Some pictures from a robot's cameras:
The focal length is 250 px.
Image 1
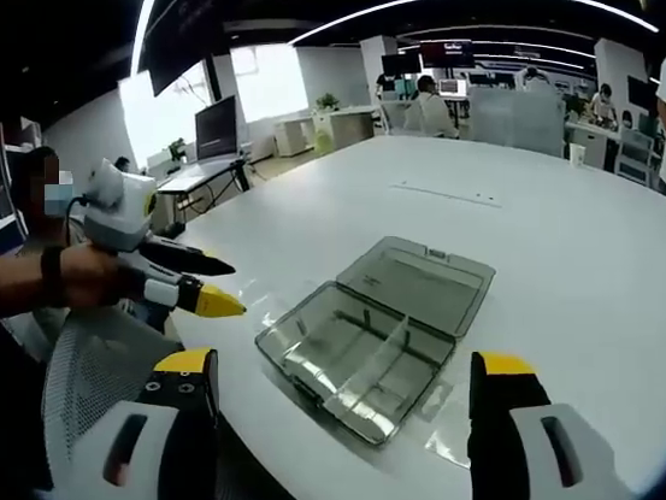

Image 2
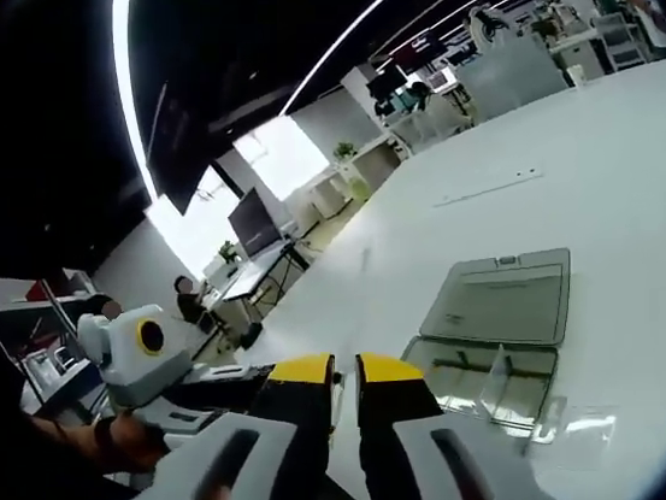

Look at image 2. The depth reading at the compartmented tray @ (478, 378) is 20.6 centimetres.
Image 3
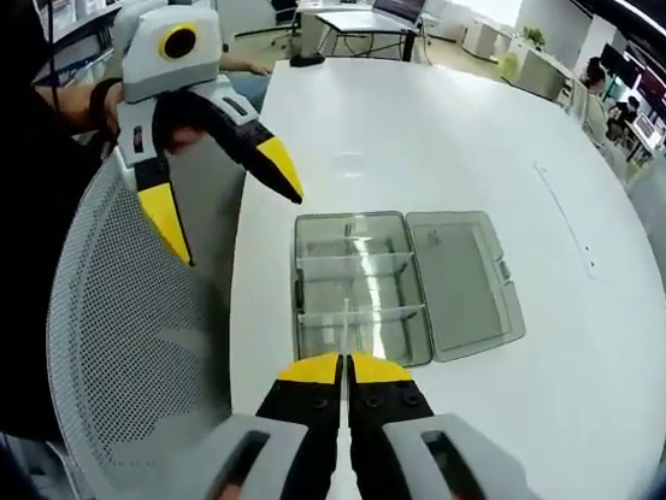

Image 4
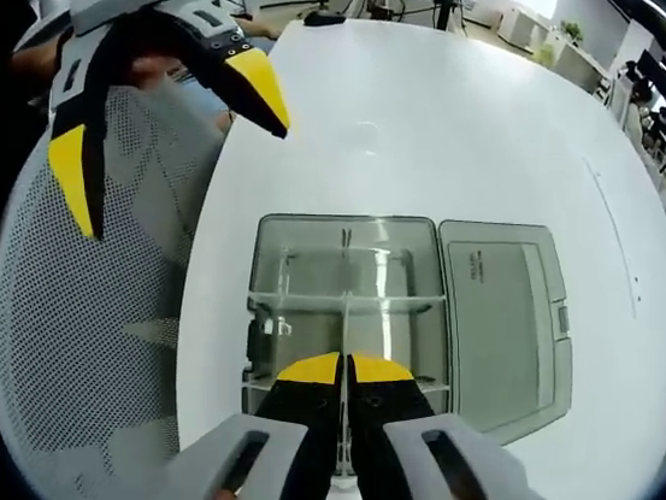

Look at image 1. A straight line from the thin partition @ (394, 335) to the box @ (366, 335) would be 6.7 centimetres long.
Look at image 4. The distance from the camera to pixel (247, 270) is 19.9 centimetres.
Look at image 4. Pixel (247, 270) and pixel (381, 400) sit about 15.5 centimetres from each other.
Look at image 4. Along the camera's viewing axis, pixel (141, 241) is 18.7 centimetres out.
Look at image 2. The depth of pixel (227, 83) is 285.9 centimetres.
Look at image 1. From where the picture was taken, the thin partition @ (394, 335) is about 21.6 centimetres away.
